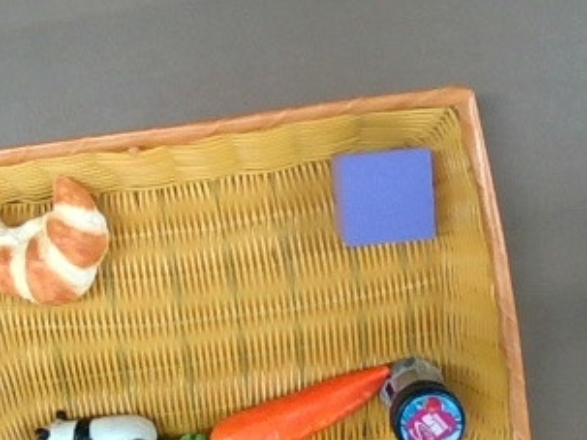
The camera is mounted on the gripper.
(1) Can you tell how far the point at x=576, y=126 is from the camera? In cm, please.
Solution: ~56.4 cm
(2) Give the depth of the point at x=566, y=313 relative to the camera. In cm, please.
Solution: ~57.2 cm
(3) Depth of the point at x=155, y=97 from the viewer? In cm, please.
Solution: ~55.9 cm
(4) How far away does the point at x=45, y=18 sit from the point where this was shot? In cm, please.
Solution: ~55.5 cm
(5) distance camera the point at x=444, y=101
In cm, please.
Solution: ~50.2 cm
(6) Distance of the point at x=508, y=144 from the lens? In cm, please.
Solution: ~56.4 cm
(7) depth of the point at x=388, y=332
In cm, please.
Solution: ~56.4 cm
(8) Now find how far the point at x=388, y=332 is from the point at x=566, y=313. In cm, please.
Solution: ~13.8 cm
